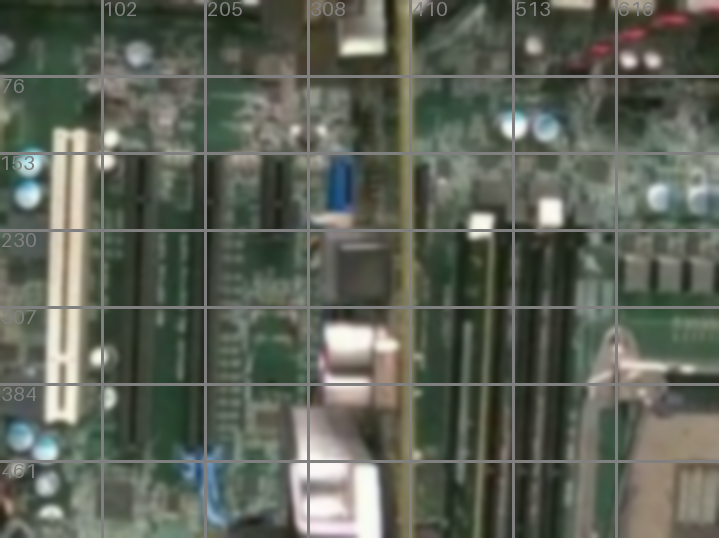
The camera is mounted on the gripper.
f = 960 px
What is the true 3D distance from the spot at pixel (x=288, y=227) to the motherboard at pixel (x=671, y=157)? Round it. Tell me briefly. About 12 centimeters.
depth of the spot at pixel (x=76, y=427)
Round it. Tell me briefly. It's roughly 29 centimeters from the lens.
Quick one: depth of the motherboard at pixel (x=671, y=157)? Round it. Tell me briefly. The depth is 31 centimeters.
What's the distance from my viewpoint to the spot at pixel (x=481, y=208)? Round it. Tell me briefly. I'd say 30 centimeters.
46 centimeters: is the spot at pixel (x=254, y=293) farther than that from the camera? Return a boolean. false
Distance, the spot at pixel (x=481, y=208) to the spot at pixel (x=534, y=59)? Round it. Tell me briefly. Approximately 5 centimeters.
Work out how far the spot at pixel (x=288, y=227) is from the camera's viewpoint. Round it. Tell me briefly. About 29 centimeters.
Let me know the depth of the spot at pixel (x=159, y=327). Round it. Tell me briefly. Looks like 29 centimeters.
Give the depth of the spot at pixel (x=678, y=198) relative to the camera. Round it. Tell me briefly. That's 30 centimeters.
